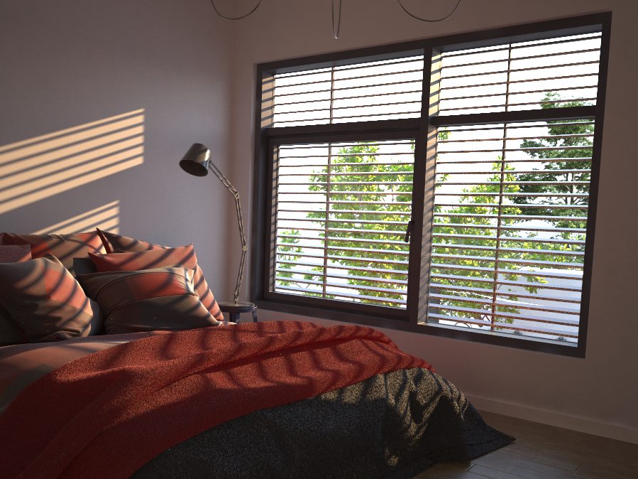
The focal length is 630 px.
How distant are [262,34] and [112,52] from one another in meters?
1.23

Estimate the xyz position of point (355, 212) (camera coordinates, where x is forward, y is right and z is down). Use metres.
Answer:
(4.66, 0.27, -0.20)

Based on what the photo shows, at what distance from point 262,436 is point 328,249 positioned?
2.77m

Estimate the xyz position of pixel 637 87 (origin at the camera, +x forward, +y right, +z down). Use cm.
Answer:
(338, 170, -81)

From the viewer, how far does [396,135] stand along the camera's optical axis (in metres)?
4.41

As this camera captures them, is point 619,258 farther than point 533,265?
No

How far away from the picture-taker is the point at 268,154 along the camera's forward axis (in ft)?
16.8

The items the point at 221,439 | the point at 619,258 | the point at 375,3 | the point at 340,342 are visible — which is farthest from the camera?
the point at 375,3

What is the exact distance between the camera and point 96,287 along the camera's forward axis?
137 inches

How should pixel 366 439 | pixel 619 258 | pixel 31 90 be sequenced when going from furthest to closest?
1. pixel 31 90
2. pixel 619 258
3. pixel 366 439

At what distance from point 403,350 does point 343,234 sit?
3.32ft

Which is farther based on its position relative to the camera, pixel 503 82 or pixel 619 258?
pixel 503 82

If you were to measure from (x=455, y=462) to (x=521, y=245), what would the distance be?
1.52m

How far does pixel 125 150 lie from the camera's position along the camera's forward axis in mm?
4343

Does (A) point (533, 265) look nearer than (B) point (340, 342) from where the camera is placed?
No

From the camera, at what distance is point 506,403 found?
3775 millimetres

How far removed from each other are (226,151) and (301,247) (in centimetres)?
99

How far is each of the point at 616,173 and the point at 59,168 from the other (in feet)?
10.8

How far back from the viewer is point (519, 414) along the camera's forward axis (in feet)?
12.2

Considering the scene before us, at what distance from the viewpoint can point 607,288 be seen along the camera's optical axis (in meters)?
3.45

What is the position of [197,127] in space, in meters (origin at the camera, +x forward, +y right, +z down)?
(4.86, -0.92, -0.85)

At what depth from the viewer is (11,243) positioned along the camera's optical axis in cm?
347

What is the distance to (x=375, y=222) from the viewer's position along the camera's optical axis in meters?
4.56
